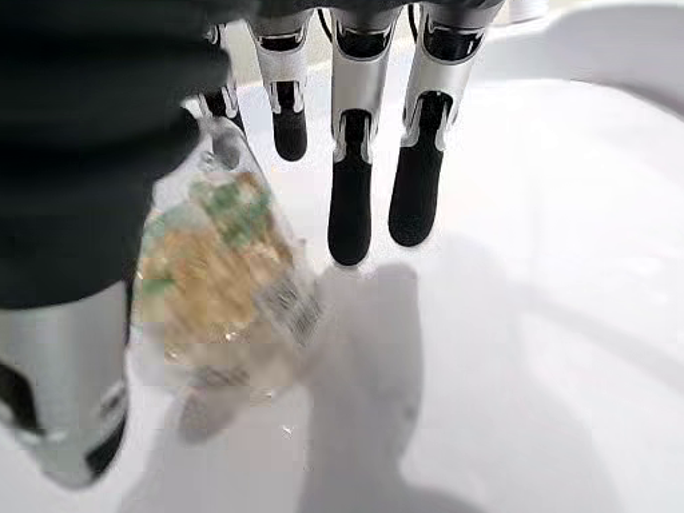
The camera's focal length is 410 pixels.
which nearer the spot at (421, 392) vs the spot at (111, 174) = The spot at (111, 174)
more remote of the spot at (194, 450) and the spot at (104, 167) = The spot at (194, 450)
depth reading for the spot at (44, 353) = 4cm
range to the spot at (396, 409) = 12cm
